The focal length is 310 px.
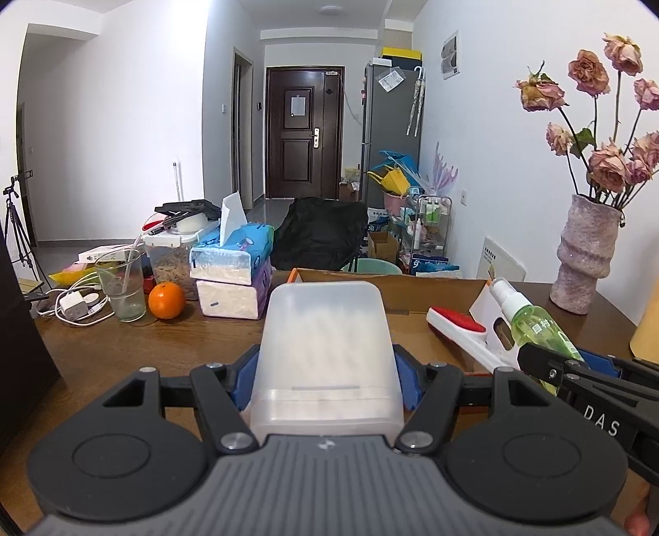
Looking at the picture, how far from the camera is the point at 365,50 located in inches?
143.28

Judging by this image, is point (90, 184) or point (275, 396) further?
point (90, 184)

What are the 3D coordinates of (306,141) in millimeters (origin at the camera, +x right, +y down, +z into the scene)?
(-329, -2025, 4371)

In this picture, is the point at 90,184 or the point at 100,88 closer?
the point at 100,88

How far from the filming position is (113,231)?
270.3 centimetres

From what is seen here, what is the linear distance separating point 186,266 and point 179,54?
2.66 meters

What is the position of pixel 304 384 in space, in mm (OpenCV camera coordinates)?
(-8, 36, 98)

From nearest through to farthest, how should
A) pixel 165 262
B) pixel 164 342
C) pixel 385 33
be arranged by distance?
pixel 164 342 → pixel 165 262 → pixel 385 33

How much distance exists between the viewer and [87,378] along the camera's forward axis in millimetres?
313

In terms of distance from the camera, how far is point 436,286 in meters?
0.49

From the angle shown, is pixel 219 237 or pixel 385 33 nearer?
pixel 219 237

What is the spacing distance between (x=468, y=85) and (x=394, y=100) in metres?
1.17

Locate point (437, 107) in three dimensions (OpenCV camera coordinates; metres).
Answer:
(0.910, -1.390, 2.170)

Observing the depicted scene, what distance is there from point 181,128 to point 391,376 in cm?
287.6

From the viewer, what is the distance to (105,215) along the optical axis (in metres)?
2.62

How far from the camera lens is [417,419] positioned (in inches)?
2.67

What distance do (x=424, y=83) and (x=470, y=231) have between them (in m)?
1.74

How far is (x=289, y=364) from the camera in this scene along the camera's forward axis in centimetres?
10.5

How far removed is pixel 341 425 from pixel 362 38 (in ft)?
15.69

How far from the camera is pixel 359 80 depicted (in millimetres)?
3873

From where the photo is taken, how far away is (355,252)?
1582mm

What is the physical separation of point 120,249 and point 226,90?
9.739ft

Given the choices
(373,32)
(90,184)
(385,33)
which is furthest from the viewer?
(373,32)
